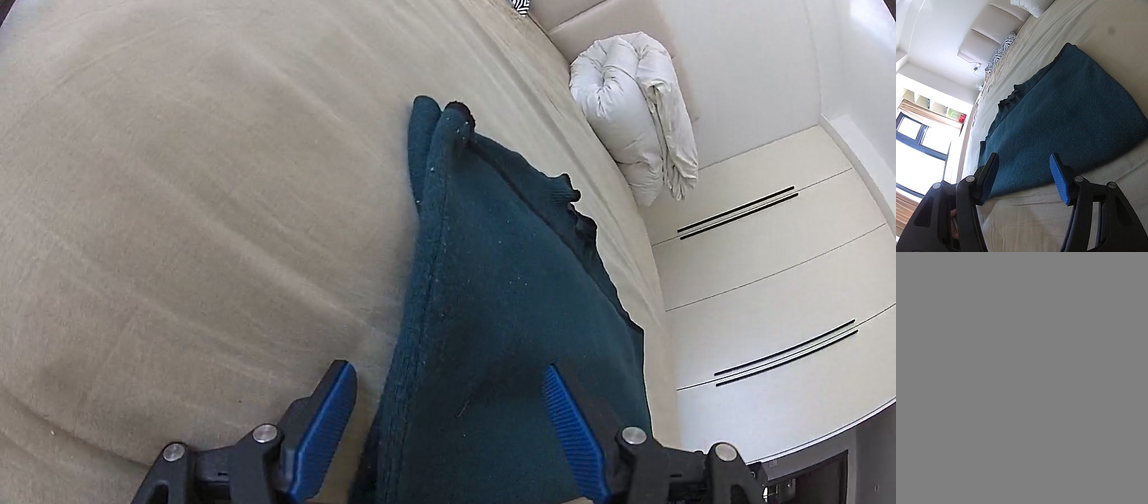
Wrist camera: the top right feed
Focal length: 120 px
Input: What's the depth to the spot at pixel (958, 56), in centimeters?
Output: 164.0 centimetres.
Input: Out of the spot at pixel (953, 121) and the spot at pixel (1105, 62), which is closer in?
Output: The spot at pixel (1105, 62).
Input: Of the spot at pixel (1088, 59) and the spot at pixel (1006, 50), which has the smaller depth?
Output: The spot at pixel (1088, 59).
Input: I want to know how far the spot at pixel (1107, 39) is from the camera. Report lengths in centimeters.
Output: 12.9 centimetres.
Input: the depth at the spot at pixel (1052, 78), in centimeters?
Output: 23.1 centimetres.
